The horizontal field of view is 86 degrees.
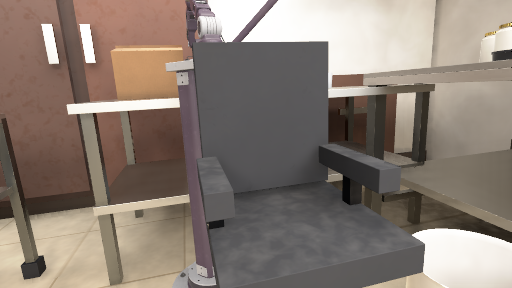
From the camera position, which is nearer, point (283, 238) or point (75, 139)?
point (283, 238)

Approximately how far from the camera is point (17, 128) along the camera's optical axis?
1874 mm

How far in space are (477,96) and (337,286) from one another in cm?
270.1

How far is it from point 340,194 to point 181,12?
1.791 meters

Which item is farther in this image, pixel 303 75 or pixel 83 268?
pixel 83 268

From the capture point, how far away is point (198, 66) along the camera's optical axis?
2.544 feet

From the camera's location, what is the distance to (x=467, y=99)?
8.247 ft

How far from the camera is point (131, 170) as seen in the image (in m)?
1.746

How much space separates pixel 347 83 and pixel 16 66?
2.441 m

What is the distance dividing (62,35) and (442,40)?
327.1cm

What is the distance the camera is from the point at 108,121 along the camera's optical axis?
2.009m

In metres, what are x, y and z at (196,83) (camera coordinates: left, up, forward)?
(0.170, 0.173, 0.783)

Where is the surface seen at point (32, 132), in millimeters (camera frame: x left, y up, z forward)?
(1554, 80, 1901)

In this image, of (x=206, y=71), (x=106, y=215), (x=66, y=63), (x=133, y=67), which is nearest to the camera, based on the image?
(x=206, y=71)

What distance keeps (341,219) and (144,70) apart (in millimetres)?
1172

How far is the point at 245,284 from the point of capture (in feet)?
1.605

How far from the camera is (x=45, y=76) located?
1.860m

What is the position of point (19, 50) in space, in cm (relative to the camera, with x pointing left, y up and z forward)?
(155.5, 61.5, 179.7)

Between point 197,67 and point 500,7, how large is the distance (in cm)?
269.5

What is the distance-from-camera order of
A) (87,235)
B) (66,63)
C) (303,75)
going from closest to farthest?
(303,75) < (87,235) < (66,63)

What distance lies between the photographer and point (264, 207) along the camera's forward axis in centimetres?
79.7

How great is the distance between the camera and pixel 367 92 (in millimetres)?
1410

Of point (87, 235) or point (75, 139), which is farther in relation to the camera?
point (75, 139)
